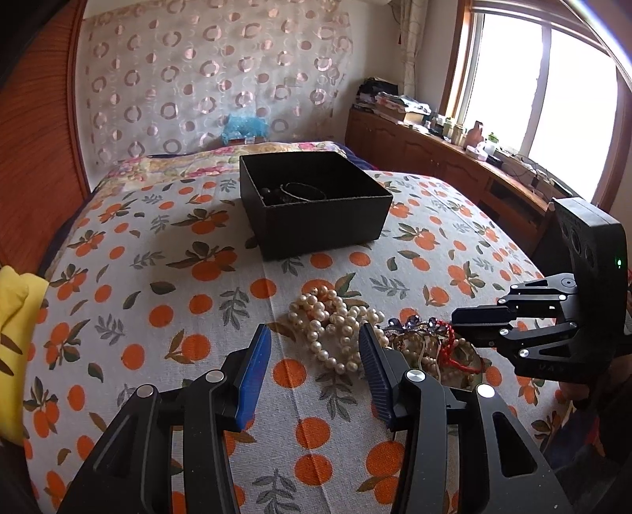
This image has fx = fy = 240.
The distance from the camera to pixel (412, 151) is 1.471m.
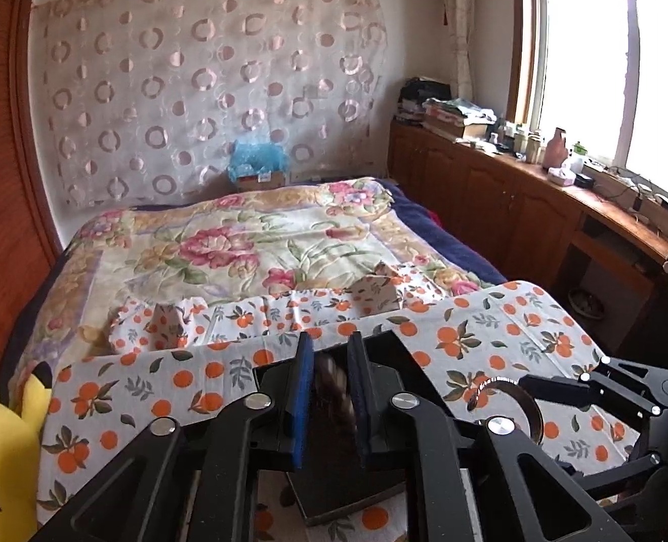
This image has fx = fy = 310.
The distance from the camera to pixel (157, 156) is 1.615m.
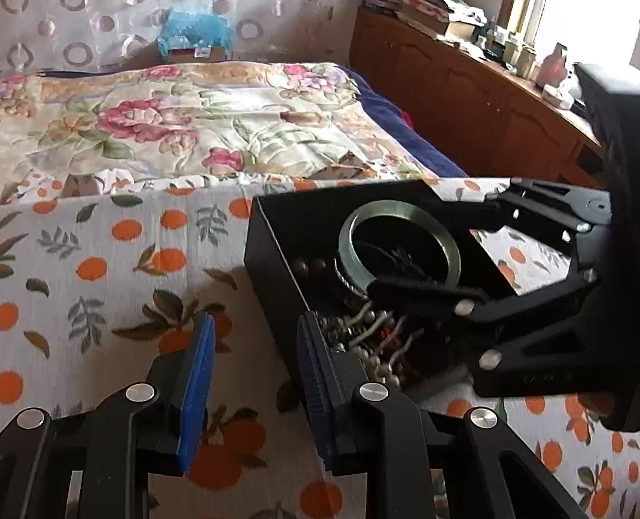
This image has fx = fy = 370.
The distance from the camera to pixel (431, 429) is 0.076m.
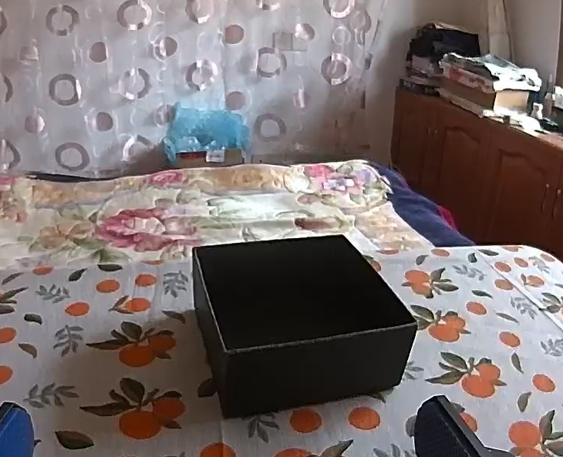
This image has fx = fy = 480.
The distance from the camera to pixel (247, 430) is 0.272m.
